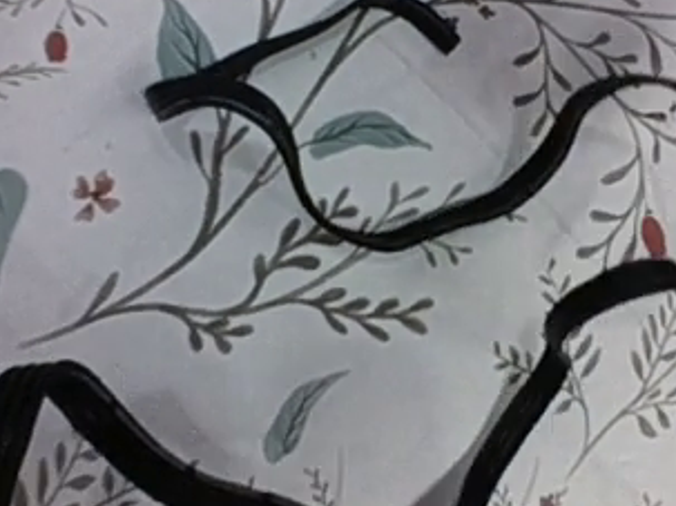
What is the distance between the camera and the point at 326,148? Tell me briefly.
17.1 centimetres, roughly.
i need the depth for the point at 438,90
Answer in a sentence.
It's about 17.8 centimetres away.
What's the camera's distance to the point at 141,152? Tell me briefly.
About 16.3 centimetres from the camera.
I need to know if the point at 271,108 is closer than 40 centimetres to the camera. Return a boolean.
True
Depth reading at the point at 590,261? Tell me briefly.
Around 17.6 centimetres.
